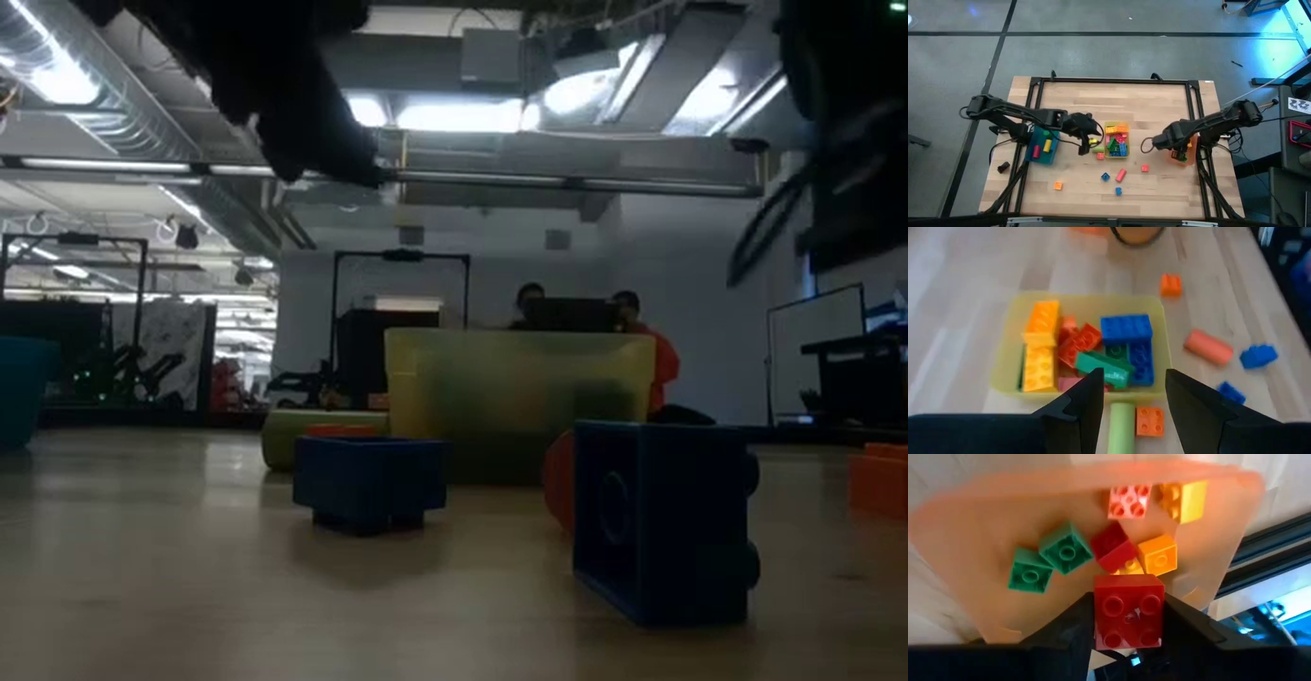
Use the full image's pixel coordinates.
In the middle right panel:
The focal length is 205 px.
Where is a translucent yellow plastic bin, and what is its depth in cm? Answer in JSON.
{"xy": [1002, 363], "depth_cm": 21.9}
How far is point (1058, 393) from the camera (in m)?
0.222
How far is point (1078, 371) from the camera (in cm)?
24.6
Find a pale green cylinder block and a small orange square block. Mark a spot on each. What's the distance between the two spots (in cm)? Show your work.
Pale green cylinder block: at (1121, 425), depth ≈ 22.2 cm
Small orange square block: at (1150, 420), depth ≈ 22.9 cm
Difference in the image plane ≈ 3.4 cm
Depth difference = 22.9 − 22.2 = 0.7 cm
Straight-line distance = √(difference in the image plane² + depth difference²) = √(3.4² + 0.7²) = 3.5 cm
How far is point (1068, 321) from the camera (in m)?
0.268
